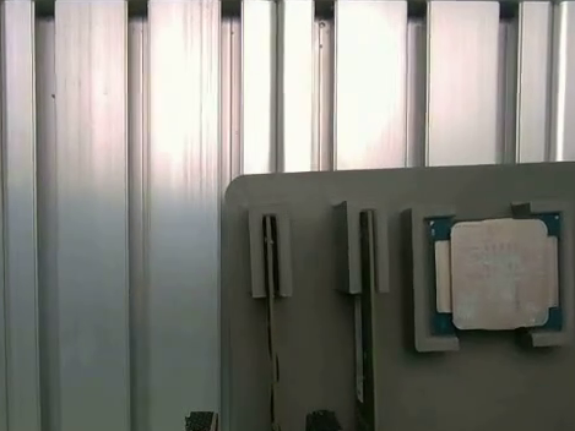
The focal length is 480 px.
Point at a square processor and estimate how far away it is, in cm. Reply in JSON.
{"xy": [498, 273], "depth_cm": 18.7}
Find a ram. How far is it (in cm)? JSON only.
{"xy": [274, 344], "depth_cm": 19.3}
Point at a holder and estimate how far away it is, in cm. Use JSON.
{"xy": [486, 404], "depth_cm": 20.1}
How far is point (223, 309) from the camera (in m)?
0.208
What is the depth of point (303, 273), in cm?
19.9
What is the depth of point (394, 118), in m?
0.206
